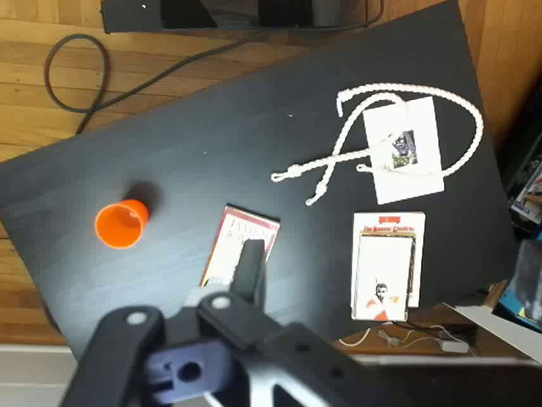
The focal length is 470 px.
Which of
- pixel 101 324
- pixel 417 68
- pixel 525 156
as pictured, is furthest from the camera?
pixel 525 156

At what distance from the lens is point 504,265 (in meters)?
0.894

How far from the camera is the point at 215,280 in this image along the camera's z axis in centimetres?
89.4

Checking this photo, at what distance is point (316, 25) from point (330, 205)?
0.612 m

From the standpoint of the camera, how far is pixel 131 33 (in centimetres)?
132.8

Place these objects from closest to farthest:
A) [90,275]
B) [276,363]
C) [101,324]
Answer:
[276,363], [101,324], [90,275]

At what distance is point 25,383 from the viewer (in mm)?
1357

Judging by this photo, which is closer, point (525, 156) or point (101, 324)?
point (101, 324)

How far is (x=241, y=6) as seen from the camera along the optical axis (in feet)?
3.589

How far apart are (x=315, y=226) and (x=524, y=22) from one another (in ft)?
3.249

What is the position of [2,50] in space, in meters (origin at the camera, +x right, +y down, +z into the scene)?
(-0.735, -0.420, 1.345)

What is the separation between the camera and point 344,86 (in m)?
0.825

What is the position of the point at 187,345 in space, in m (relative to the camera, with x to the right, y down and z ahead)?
(-0.020, 0.034, 0.111)

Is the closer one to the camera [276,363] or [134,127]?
[276,363]

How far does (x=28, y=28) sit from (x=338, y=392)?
1508 millimetres

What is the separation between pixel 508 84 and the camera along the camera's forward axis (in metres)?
1.371

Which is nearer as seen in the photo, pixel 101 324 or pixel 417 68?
pixel 101 324

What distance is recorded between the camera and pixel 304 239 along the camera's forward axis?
2.907ft

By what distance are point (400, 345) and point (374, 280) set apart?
689mm

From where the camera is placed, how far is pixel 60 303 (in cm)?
91.6

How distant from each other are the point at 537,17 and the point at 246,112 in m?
1.041

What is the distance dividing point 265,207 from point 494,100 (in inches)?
35.97

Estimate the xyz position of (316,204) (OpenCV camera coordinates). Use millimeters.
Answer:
(86, 2, 872)
